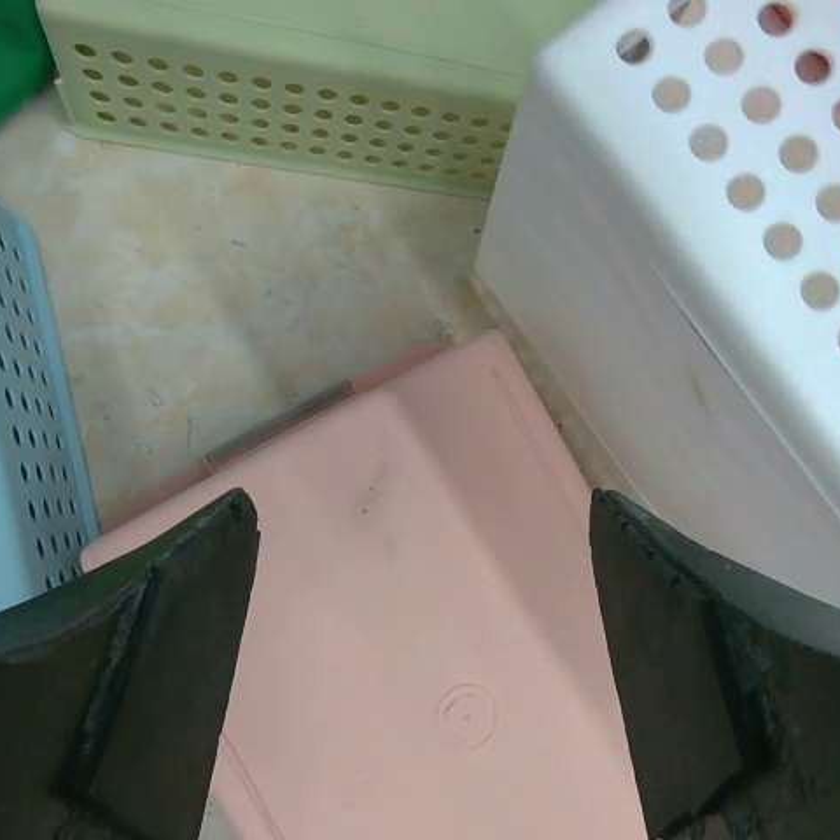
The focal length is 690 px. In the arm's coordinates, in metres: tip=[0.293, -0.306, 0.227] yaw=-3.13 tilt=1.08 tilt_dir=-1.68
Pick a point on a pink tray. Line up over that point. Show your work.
Pink tray: pixel (424, 692)
Going straight down, the gripper lands at: (359, 529)
Gap right in the image ≈ 0.027 m
Gap up in the image ≈ -0.063 m
Image right, in the arm's axes = (cos(yaw), sin(yaw)) = (cos(-3.13), sin(-3.13)) = (-1.000, -0.012)
Image up, in the arm's axes = (-sin(yaw), cos(yaw)) = (0.012, -1.000)
Move = gap right * image right + gap up * image up = 0.027 * (-1.000, -0.012) + (-0.063) * (0.012, -1.000) = (-0.028, 0.063) m
Goal = tip + move = (0.293, -0.306) + (-0.028, 0.063) = (0.265, -0.243) m
Length of the move = sqrt((-0.028)^2 + 0.063^2) = 0.069 m
Lined up before the move (within 0.02 m)? 0.069 >= 0.02, so no
